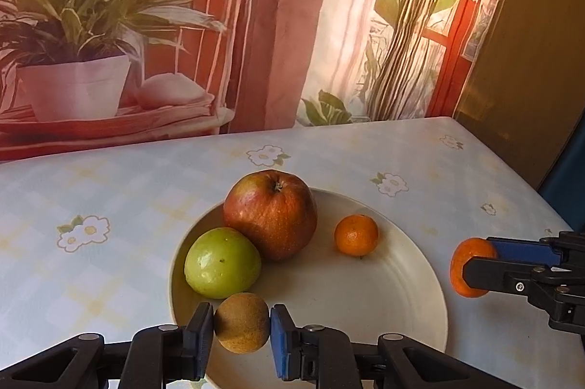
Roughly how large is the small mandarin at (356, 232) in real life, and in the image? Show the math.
Actual size ≈ 3.2 cm
Opposite edges: (356, 215), (356, 256)
Apparent size = 256 - 215 = 41 px
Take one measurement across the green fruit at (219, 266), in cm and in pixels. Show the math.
Actual size ≈ 4.6 cm
Opposite edges: (195, 290), (247, 239)
Apparent size = sqrt((247 - 195)^2 + (290 - 239)^2) = 73 px
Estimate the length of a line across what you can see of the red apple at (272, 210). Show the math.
Actual size ≈ 6.6 cm
Opposite edges: (238, 181), (309, 241)
Apparent size = sqrt((309 - 238)^2 + (241 - 181)^2) = 93 px
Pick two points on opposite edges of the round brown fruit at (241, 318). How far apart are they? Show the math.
Actual size ≈ 2.6 cm
Opposite edges: (241, 293), (241, 353)
Apparent size = 353 - 293 = 60 px
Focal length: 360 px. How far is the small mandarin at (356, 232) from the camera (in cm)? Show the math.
Distance = focal length * actual size / apparent size = 360 * 3.2 / 41 = 28.1 cm
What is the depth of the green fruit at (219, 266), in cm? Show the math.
Distance = focal length * actual size / apparent size = 360 * 4.6 / 73 = 22.7 cm
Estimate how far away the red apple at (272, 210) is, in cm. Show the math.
Distance = focal length * actual size / apparent size = 360 * 6.6 / 93 = 25.5 cm
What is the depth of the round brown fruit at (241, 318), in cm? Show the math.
Distance = focal length * actual size / apparent size = 360 * 2.6 / 60 = 15.6 cm
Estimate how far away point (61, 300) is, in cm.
23.0
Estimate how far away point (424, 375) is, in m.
0.079
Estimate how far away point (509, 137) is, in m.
0.635
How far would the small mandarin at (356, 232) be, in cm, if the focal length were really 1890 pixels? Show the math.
Distance = focal length * actual size / apparent size = 1890 * 3.2 / 41 = 147.5 cm
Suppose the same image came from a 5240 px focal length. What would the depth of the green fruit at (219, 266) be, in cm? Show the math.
Distance = focal length * actual size / apparent size = 5240 * 4.6 / 73 = 330.2 cm
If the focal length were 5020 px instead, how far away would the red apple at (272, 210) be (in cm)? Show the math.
Distance = focal length * actual size / apparent size = 5020 * 6.6 / 93 = 356.3 cm
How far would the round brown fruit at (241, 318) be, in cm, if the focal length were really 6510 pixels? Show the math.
Distance = focal length * actual size / apparent size = 6510 * 2.6 / 60 = 282.1 cm
